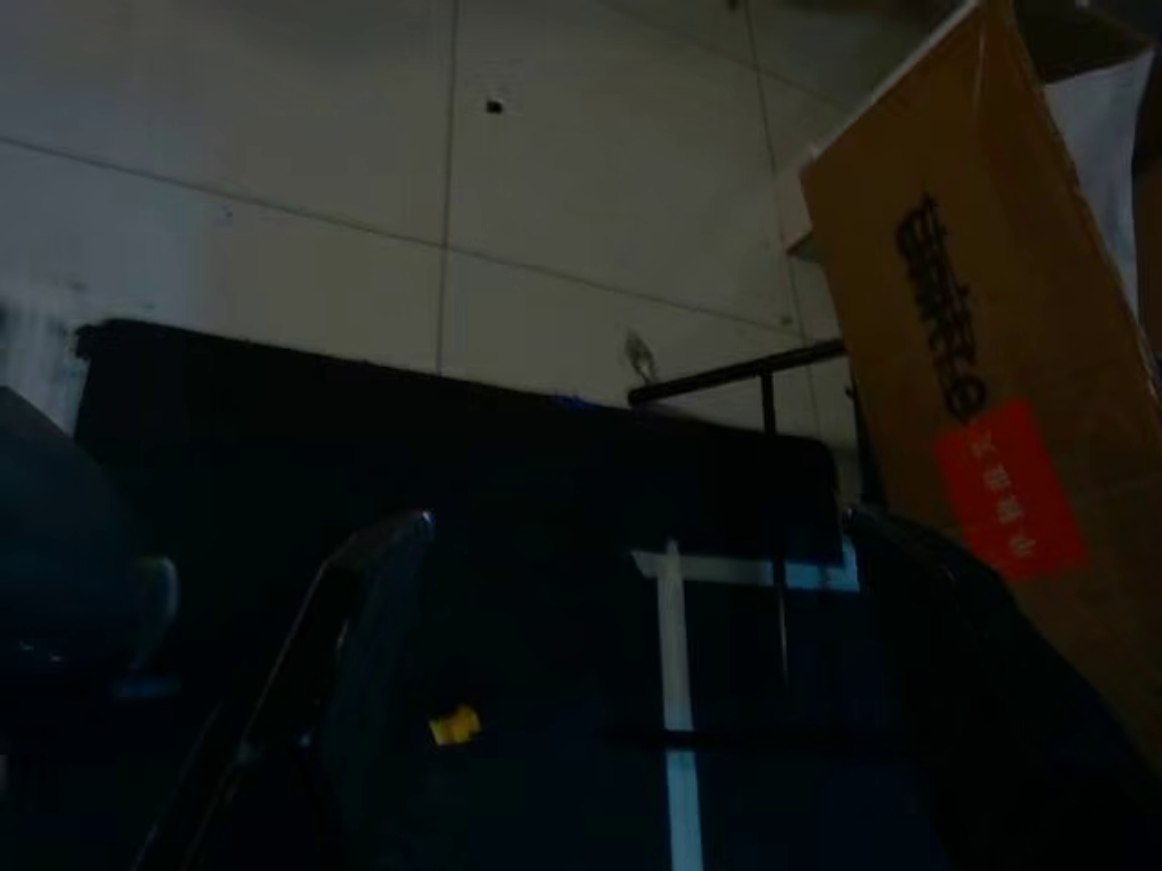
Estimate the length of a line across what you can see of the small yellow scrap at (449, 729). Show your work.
Actual size ≈ 4.4 cm
Edge pixels: (435, 737), (477, 716)
Apparent size = √((477 − 435)² + (737 − 716)²) = 47 px
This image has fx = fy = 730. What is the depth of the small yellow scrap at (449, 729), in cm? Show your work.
Depth = focal length × actual size / apparent size = 730 × 4.4 / 47 = 68.3 cm
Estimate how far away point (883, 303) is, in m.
0.51
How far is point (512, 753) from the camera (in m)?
0.73
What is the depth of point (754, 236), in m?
1.15
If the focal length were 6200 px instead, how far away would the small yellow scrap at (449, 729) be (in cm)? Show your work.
Depth = focal length × actual size / apparent size = 6200 × 4.4 / 47 = 580.4 cm
